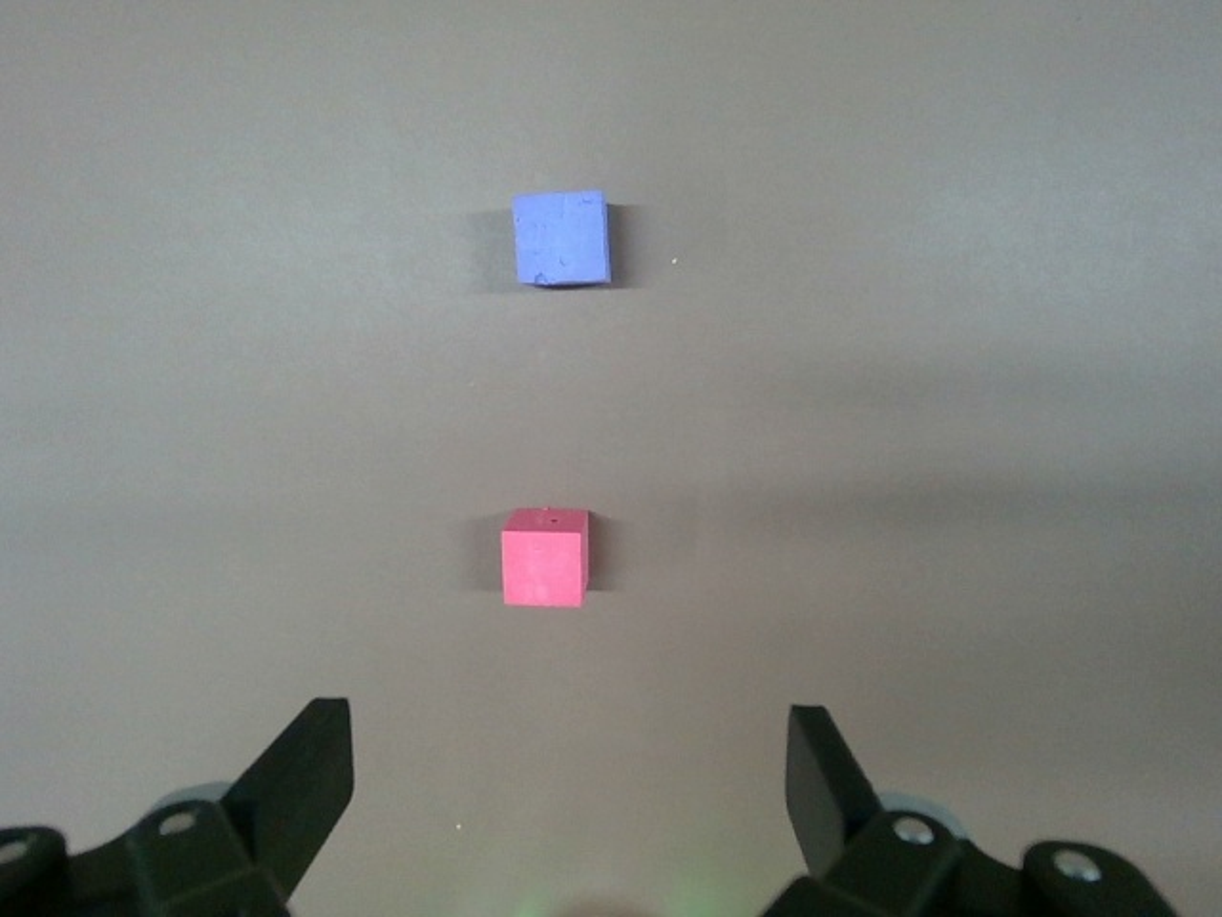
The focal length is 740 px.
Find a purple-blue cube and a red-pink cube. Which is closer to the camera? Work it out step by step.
Purple-blue cube: at (560, 239), depth ≈ 49.8 cm
Red-pink cube: at (545, 560), depth ≈ 55.1 cm
Compare the depths: 49.8 < 55.1
Answer: purple-blue cube
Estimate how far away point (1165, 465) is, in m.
0.573
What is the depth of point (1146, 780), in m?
0.632
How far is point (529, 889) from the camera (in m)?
0.686
